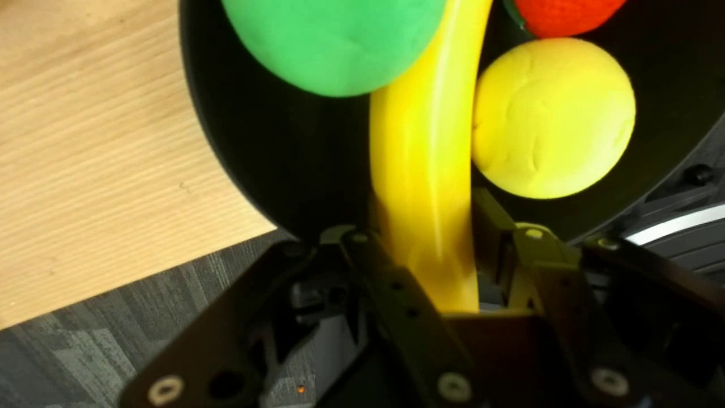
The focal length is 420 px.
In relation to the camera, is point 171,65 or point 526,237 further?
point 171,65

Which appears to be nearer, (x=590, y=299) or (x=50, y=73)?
(x=590, y=299)

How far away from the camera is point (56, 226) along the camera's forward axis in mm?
215

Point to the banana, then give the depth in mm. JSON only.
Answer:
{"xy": [427, 141], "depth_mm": 133}

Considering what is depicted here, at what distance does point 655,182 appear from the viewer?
0.152 metres

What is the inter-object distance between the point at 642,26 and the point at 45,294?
32.6cm

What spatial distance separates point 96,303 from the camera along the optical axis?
57.87 inches

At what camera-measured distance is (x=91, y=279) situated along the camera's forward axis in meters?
0.240

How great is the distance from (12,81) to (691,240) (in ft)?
3.835

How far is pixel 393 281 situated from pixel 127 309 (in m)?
1.692

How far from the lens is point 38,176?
19.7 centimetres

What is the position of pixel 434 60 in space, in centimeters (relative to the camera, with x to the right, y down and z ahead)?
(2.1, -4.4, 12.6)

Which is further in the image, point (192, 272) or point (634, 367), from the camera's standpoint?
point (192, 272)

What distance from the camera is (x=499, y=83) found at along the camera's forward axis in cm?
13.9

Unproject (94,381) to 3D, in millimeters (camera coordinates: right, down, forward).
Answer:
(-1138, 738, 1754)

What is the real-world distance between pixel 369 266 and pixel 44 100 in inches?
6.45

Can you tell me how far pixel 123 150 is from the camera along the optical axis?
0.193 meters

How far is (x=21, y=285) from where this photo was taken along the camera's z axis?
0.237m
